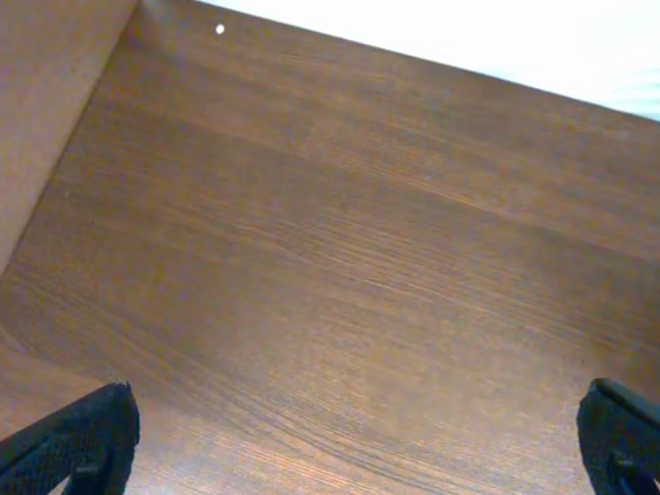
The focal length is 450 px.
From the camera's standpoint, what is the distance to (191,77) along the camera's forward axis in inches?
20.07

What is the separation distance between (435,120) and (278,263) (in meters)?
0.221

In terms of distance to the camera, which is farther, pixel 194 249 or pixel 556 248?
pixel 194 249

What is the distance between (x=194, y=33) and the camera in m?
0.523

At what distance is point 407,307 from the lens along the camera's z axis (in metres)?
0.425

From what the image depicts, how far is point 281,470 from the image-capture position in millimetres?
405

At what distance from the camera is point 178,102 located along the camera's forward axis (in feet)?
1.655

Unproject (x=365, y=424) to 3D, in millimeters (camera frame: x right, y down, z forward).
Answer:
(32, 161, 405)

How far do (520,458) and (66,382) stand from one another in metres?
0.431

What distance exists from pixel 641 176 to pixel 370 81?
29.7 centimetres

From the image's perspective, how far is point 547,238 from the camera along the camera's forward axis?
16.65 inches

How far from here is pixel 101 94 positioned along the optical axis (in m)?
0.517

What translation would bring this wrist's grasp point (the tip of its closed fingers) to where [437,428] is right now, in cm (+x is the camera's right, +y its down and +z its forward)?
(9.1, 13.0, 30.2)

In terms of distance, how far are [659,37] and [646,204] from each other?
0.155 meters

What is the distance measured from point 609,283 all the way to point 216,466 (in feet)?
1.332

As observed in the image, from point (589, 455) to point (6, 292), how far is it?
0.545 m

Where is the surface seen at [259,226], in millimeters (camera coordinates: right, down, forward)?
(-71, -22, 461)

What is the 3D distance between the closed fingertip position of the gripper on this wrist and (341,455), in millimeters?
344

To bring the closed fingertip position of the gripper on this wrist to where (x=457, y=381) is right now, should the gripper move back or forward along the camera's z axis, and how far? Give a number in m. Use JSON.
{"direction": "forward", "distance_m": 0.309}

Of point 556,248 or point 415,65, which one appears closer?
point 556,248

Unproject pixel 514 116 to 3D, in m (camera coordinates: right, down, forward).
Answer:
(0.195, -0.138, 0.455)

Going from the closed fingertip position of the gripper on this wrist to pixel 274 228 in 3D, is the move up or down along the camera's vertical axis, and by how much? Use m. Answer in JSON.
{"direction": "up", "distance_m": 0.053}

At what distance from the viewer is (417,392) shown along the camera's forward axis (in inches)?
15.98

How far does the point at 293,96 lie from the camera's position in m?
0.490

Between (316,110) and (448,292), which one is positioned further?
(316,110)
